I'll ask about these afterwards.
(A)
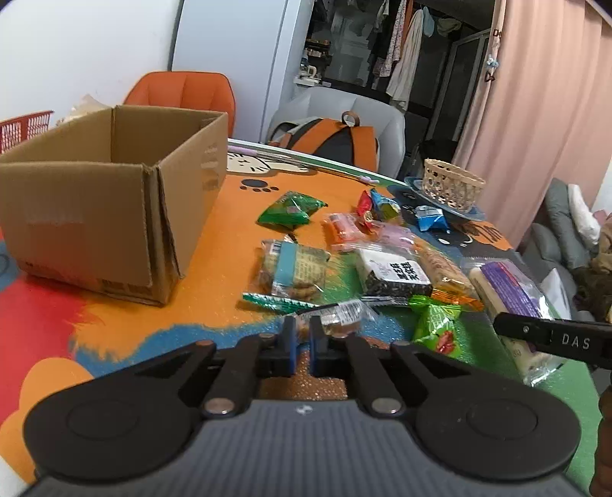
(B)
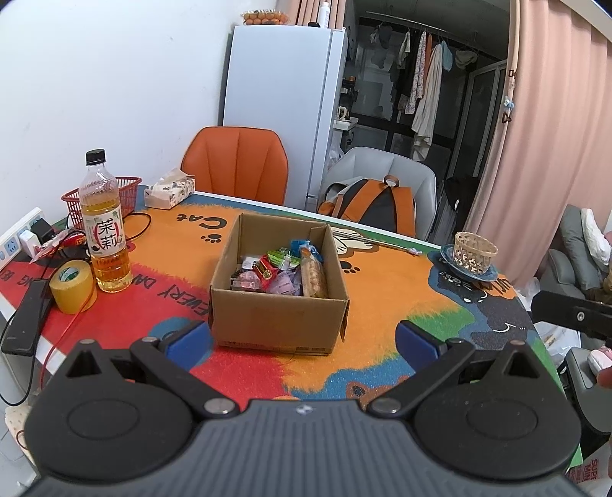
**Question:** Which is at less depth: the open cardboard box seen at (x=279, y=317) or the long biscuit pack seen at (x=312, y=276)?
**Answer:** The open cardboard box.

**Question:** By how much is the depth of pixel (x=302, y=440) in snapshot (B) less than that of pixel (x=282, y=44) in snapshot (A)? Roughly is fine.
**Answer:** 86 centimetres.

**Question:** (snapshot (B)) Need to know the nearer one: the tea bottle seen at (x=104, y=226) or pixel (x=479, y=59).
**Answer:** The tea bottle seen at (x=104, y=226).

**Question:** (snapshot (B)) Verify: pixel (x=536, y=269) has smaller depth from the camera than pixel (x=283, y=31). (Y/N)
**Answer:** N.

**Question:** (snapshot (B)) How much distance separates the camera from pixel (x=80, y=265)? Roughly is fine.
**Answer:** ~36 centimetres.

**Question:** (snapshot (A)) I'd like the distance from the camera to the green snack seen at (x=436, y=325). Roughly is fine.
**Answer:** ~18 centimetres.

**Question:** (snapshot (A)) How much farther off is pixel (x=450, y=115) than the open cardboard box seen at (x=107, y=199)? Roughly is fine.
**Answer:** ~224 centimetres.

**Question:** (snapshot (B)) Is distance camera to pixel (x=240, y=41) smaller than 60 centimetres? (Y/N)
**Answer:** N.

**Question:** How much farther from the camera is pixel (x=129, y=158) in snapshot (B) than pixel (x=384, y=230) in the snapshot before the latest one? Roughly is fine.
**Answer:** 50 centimetres.

